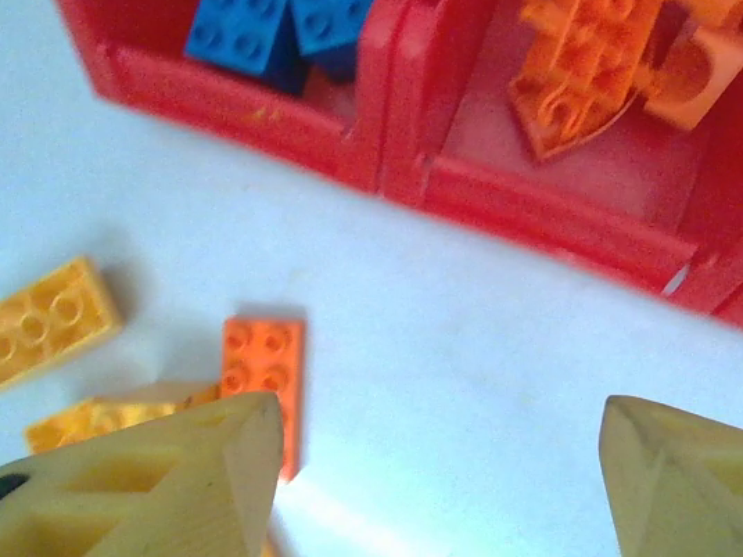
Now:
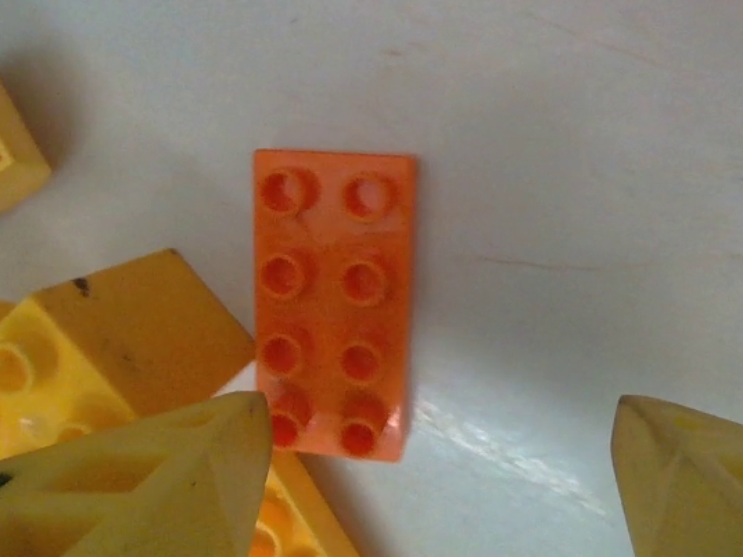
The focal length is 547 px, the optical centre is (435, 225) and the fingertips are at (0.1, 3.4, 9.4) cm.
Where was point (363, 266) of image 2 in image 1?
[273, 376]
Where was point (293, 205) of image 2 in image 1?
[241, 345]
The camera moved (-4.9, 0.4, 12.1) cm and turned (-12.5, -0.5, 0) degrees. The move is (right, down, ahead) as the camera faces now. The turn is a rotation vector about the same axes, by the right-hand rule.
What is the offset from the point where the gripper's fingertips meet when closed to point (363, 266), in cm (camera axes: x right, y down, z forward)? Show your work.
Match in image 1: (273, 376)
Lens distortion: small
With the camera's turn undone = (273, 376) rotated by (12.5, 0.5, 0) degrees = (284, 253)
Disparity in x = 284 - 363 = -79 px
Pixels from centre = 284 - 435 = -151 px
Depth = (focal length * move right - pixels from centre * move ahead) / disparity = (547 * (-4.9) - (-151) * 12.1) / (-79) = (-2680.3 - (-1827.1)) / (-79) = -853.2 / (-79) = 10.8 cm
Right of the camera = (x - centre x) * depth / focal length = (363 - 435) * 10.8 / 547 = -1.4 cm
Down from the camera = (y - centre y) * depth / focal length = (266 - 225) * 10.8 / 547 = 0.8 cm
From the fingertips = (right, down, depth) - fingertips = (-1.4, 0.8, 10.8) - (0.1, 3.4, 9.4) = (-1.5, -2.6, 1.4) cm
Is that point where the fingertips would close? no
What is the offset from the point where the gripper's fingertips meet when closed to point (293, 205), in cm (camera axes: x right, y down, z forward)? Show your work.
Match in image 1: (241, 345)
Lens distortion: small
With the camera's turn undone = (241, 345) rotated by (12.5, 0.5, 0) degrees = (251, 224)
Disparity in x = 251 - 293 = -42 px
Pixels from centre = 251 - 435 = -184 px
Depth = (focal length * move right - pixels from centre * move ahead) / disparity = (547 * (-4.9) - (-184) * 12.1) / (-42) = (-2680.3 - (-2226.4)) / (-42) = -453.9 / (-42) = 10.8 cm
Right of the camera = (x - centre x) * depth / focal length = (293 - 435) * 10.8 / 547 = -2.8 cm
Down from the camera = (y - centre y) * depth / focal length = (205 - 225) * 10.8 / 547 = -0.4 cm
From the fingertips = (right, down, depth) - fingertips = (-2.8, -0.4, 10.8) - (0.1, 3.4, 9.4) = (-2.9, -3.8, 1.4) cm
Is that point where the fingertips would close? no
